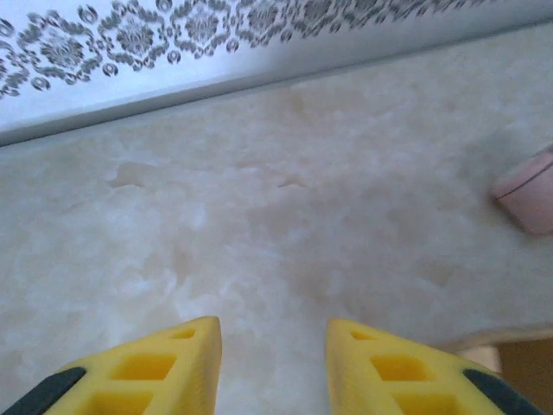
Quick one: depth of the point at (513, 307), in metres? 0.321 metres
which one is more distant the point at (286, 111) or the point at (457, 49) the point at (457, 49)
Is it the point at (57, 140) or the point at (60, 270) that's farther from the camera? the point at (57, 140)
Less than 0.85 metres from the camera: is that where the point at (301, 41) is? yes
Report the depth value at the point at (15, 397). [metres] 0.246 metres
